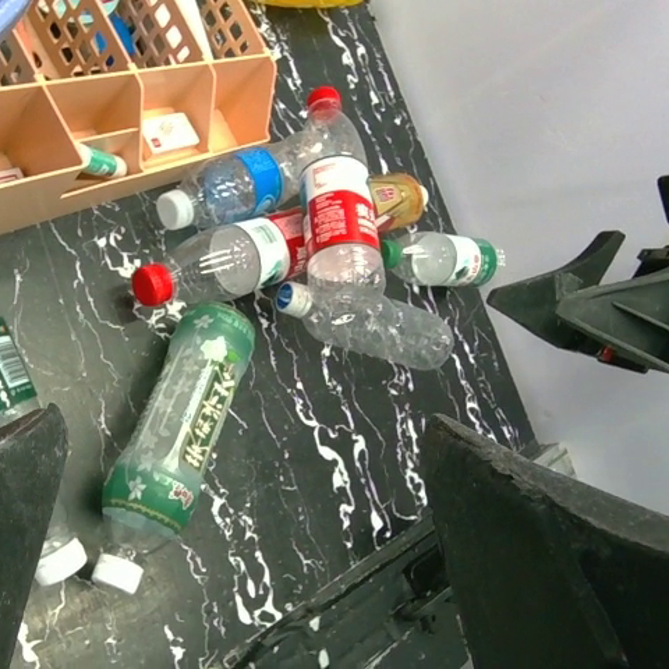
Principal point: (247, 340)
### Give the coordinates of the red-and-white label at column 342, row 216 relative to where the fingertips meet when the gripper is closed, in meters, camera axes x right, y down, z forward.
(0.081, -0.121, 0.351)

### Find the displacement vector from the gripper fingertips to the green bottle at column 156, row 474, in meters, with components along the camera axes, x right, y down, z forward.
(-0.057, 0.069, 0.245)

